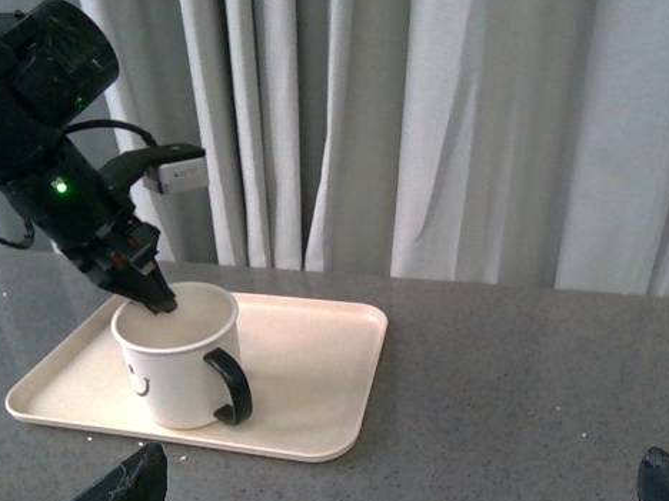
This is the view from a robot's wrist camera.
> In the real world, how wide is the mug? Roughly is fine. Spell it out.
eighty-five millimetres
